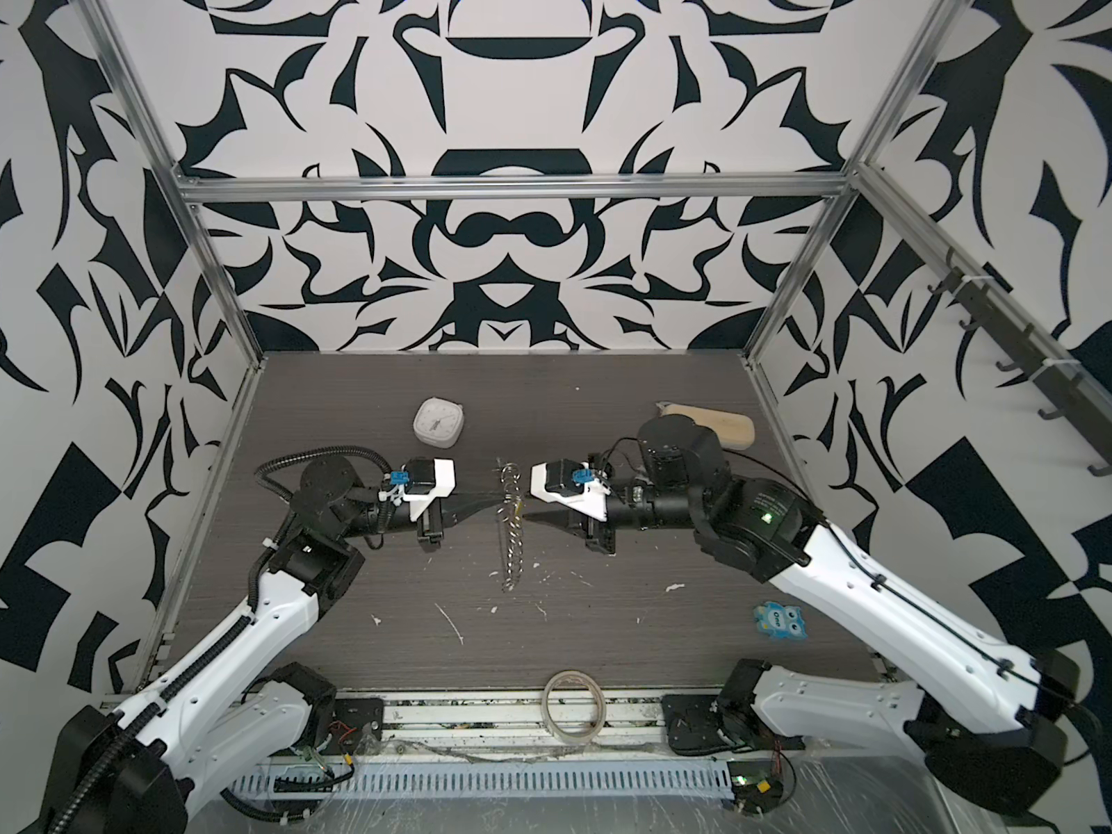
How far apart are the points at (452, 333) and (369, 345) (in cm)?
20.3
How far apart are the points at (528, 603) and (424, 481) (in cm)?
45.0
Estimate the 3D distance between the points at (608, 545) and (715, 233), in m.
0.755
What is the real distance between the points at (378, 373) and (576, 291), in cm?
48.9
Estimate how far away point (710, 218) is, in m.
1.018
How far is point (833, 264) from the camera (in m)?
1.009
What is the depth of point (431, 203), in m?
0.991
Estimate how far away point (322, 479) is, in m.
0.542
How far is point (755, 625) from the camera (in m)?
0.849
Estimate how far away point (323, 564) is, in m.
0.567
